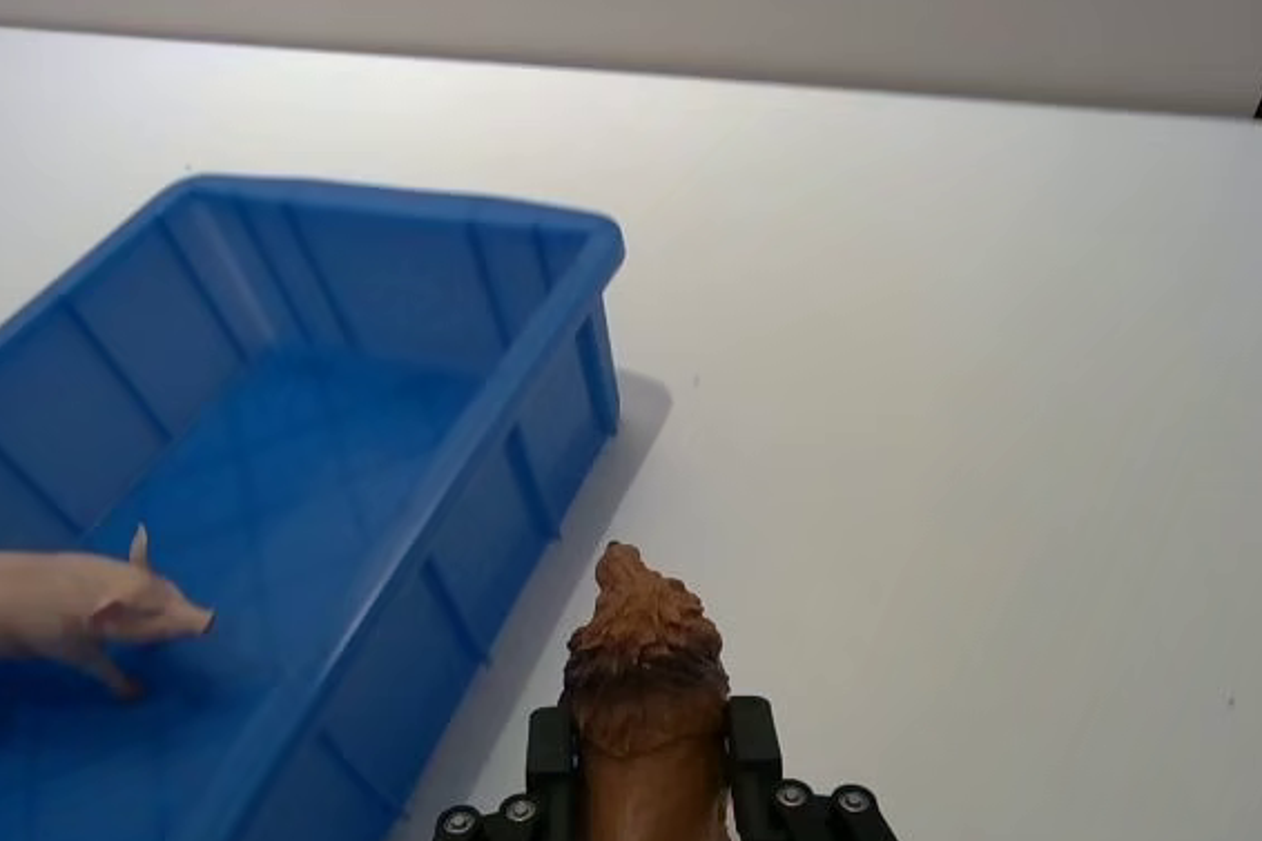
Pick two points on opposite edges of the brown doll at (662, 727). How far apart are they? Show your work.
Physical size ≈ 2.7 cm
Opposite edges: (578, 733), (723, 724)
Apparent size = √((723 - 578)² + (733 - 724)²) = 145 px
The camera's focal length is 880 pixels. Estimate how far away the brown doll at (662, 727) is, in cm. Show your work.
Depth = focal length × physical size / apparent size = 880 × 2.7 / 145 = 16.4 cm
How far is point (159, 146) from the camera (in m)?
0.50
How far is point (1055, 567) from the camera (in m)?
0.25
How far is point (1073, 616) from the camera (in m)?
0.24
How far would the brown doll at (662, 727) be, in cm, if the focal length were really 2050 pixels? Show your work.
Depth = focal length × physical size / apparent size = 2050 × 2.7 / 145 = 38.2 cm
